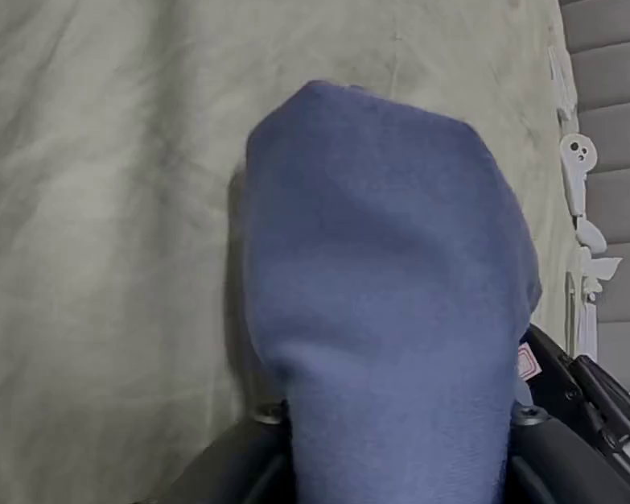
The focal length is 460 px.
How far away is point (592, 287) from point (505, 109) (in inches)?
20.31

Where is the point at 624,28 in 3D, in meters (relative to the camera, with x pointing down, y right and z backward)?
(-0.524, 0.724, -0.822)

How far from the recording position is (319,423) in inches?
2.90

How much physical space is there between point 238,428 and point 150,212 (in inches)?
1.78

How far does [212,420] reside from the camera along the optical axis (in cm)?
9.3

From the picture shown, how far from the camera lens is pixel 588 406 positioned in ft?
0.615

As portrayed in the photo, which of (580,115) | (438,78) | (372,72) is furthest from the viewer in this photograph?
(580,115)

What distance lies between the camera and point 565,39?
91.5 centimetres

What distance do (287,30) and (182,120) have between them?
47 mm

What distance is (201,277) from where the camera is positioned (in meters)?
0.092

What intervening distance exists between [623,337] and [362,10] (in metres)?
0.905

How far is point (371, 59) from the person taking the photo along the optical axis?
152 millimetres

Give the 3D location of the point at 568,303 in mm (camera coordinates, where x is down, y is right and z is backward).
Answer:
(73, 318, -522)

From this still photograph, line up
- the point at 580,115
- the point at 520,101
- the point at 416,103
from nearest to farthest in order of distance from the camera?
the point at 416,103 → the point at 520,101 → the point at 580,115

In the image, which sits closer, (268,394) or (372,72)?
(268,394)

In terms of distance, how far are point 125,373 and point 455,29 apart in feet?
0.819

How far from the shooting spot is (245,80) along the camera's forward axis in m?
0.102

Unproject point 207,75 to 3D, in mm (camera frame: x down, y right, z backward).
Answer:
(-37, -24, -93)

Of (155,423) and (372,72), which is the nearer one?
(155,423)

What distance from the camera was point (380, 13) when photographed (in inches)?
6.23

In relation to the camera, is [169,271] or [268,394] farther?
[268,394]

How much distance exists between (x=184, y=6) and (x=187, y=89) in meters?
0.019

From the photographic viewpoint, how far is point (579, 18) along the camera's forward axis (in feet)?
2.943
